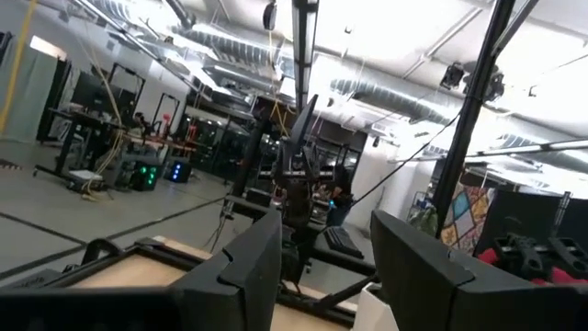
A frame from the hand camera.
Is the separation between the spot at pixel <344, 51> and the camera under 3m?

no

how far apart the spot at pixel <400, 65> and the spot at pixel <216, 128>

Close to 3.63m.

Work out how far the spot at pixel <118, 206> is from the spot at pixel <64, 154>.

I'd say 1.15m.

How far apart are the spot at pixel <444, 180> and the spot at pixel <344, 51> in real space, point to point?

~4.28m

Distance from camera to the spot at pixel <425, 189>: does it exceed 3m?

yes

What depth would a depth sensor at the camera report for the spot at pixel <216, 128>?

Roughly 6.04m.

